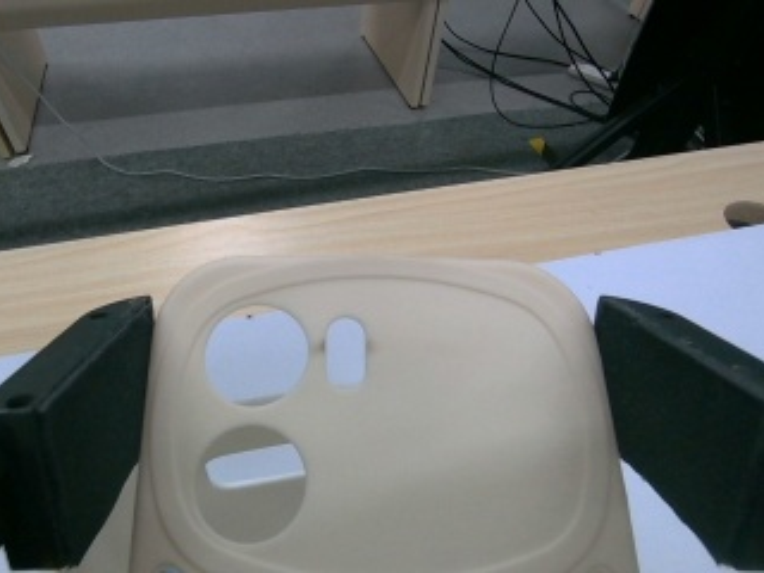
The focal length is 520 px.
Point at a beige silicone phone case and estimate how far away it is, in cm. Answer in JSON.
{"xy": [450, 473], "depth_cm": 8.6}
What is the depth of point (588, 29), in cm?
204.5
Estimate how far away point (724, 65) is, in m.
1.104
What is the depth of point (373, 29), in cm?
186.6
